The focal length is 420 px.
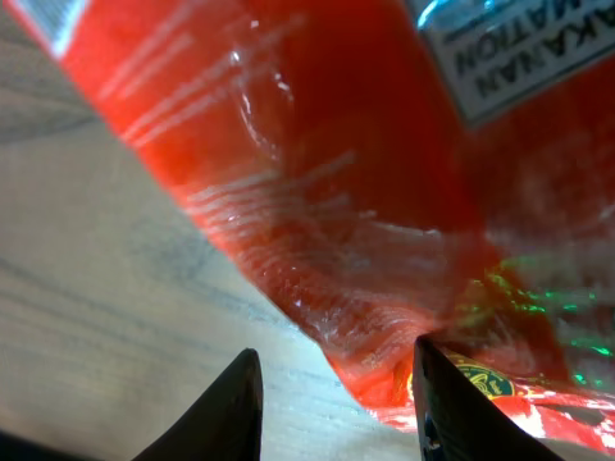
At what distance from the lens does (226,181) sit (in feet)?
0.320

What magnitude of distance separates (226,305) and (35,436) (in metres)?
0.180

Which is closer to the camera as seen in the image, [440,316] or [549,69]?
[549,69]

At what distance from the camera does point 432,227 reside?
0.088 metres

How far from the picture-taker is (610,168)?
74 mm

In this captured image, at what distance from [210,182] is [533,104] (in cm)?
7.0

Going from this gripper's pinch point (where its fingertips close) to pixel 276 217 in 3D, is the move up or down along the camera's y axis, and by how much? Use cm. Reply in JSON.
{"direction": "up", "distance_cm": 3.8}

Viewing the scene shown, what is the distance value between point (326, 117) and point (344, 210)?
21 millimetres

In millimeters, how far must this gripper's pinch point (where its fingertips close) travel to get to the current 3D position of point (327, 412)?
59

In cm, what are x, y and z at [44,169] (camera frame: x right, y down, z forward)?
(-7.3, -1.7, 11.8)

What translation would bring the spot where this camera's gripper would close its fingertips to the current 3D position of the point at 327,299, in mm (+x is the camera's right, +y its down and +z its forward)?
(1, -17, 9)

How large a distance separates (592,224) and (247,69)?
0.246ft

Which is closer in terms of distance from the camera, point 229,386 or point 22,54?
point 229,386

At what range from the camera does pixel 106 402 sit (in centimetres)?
18.5

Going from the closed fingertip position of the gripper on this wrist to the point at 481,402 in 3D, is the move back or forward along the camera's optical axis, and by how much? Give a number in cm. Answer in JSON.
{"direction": "back", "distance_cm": 3.0}

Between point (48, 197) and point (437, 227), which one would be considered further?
point (48, 197)

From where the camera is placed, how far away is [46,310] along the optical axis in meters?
0.157

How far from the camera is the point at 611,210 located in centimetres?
7.7

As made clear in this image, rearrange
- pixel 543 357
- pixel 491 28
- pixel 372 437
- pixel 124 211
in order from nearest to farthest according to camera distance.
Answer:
1. pixel 491 28
2. pixel 543 357
3. pixel 124 211
4. pixel 372 437

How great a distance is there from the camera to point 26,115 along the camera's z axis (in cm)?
11.0

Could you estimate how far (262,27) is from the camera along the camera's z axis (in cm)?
7.8

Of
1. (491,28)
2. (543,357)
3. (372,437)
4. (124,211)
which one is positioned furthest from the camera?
(372,437)

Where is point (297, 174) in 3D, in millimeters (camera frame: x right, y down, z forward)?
(-2, -12, 90)

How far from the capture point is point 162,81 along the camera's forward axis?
90 millimetres

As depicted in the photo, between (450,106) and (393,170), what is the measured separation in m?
0.016

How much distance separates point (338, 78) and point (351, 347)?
6.7cm

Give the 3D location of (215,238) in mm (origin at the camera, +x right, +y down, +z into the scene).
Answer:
(-24, 2, 111)
